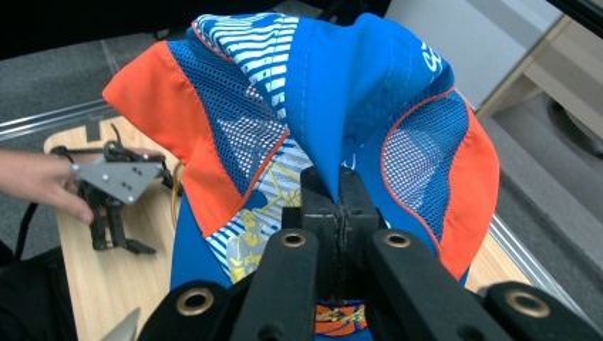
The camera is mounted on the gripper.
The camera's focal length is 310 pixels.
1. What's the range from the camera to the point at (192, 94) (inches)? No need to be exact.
approximately 5 in
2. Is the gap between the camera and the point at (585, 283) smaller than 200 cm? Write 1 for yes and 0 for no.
1
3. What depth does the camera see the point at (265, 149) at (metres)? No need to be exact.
approximately 0.13 m
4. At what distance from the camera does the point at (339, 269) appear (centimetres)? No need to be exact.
approximately 8 cm
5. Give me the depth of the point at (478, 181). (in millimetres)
approximately 141 mm
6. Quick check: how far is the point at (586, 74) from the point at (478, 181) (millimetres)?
approximately 1402 mm
